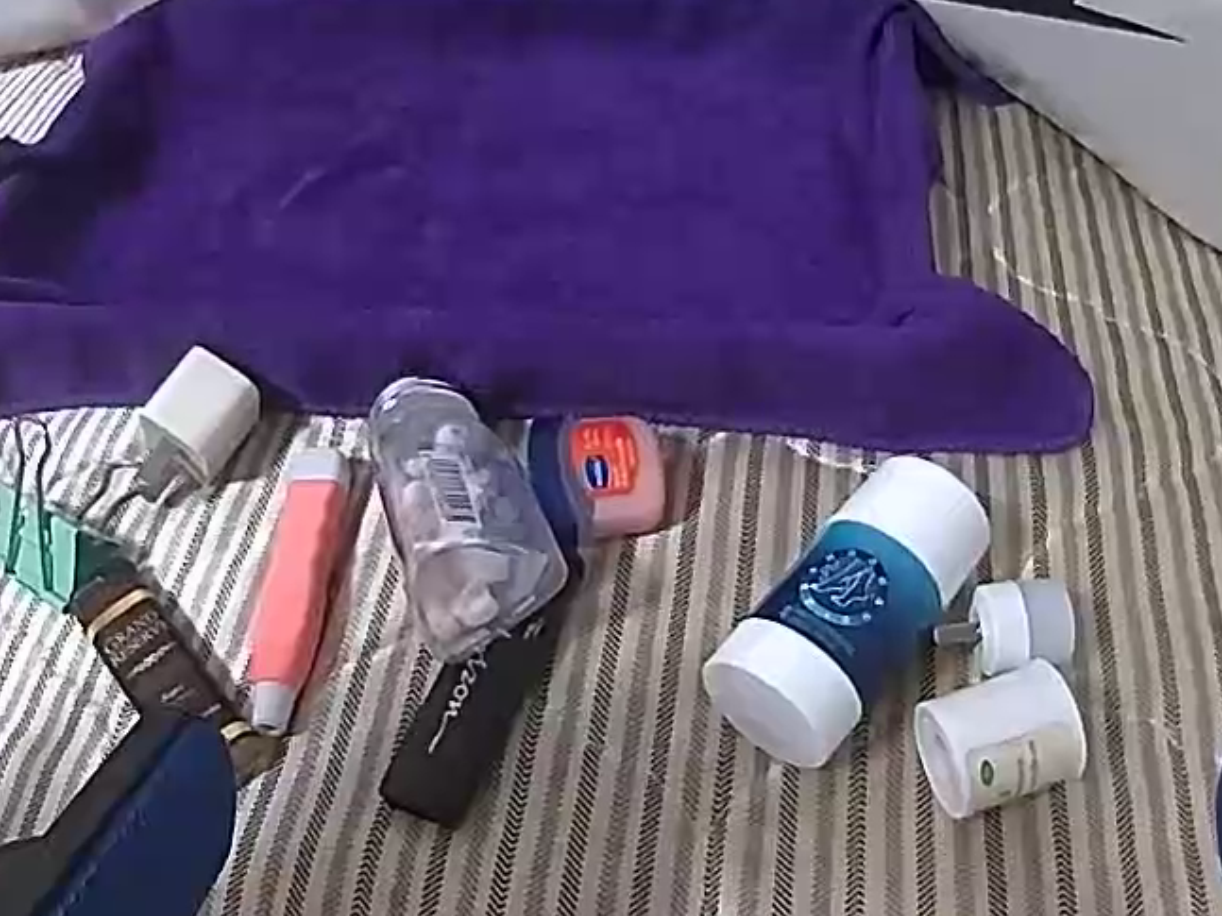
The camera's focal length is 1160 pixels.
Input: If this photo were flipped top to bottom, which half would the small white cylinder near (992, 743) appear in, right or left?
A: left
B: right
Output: B
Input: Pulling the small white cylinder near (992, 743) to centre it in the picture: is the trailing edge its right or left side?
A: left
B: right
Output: B
